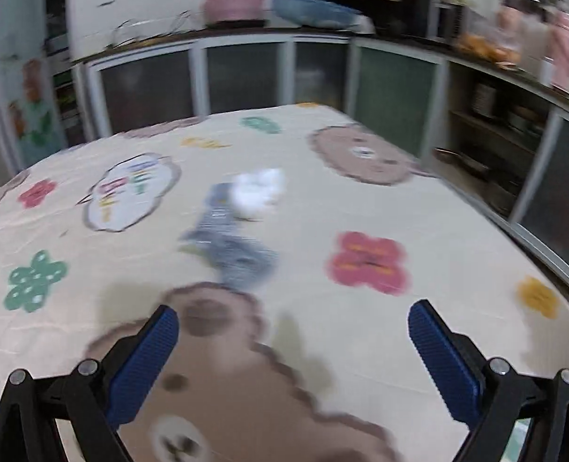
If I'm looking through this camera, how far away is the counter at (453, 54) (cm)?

87.1 cm

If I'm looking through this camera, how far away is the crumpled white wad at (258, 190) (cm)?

28.9 cm

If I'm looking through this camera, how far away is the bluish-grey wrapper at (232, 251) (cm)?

24.1 cm

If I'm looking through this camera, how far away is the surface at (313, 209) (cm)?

33.4 cm

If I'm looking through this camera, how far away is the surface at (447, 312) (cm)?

21.9 cm

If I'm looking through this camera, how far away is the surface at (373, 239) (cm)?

29.3 cm

